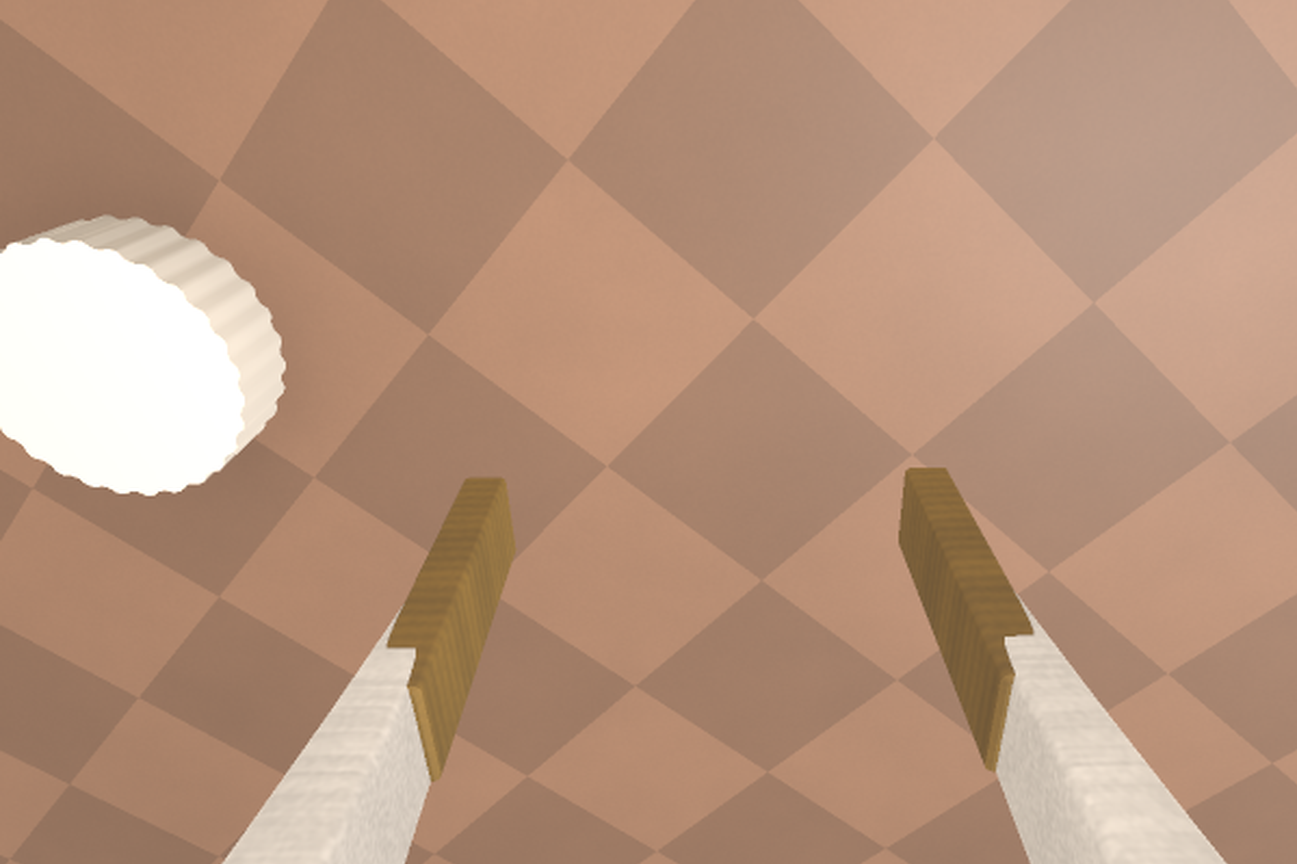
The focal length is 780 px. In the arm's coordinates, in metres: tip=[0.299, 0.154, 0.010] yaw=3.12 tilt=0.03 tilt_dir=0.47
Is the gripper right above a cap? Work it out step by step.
Cap: pixel (133, 356)
Spot straight below the gripper: (708, 372)
Gap right in the picture: about -0.096 m
Gap up in the picture: about 0.011 m
Picture right, in the arm's axes = (cos(yaw), sin(yaw)) = (cos(3.12), sin(3.12)) = (-1.000, 0.022)
Picture up, in the arm's axes = (-sin(yaw), cos(yaw)) = (-0.022, -1.000)
Move = gap right * picture right + gap up * picture up = -0.096 * (-1.000, 0.022) + 0.011 * (-0.022, -1.000) = (0.096, -0.013) m
Goal = tip + move = (0.299, 0.154) + (0.096, -0.013) = (0.395, 0.141) m
Distance to move = sqrt(0.096^2 + (-0.013)^2) = 0.097 m
Lined up (within 0.02 m)? 0.097 >= 0.02, so no
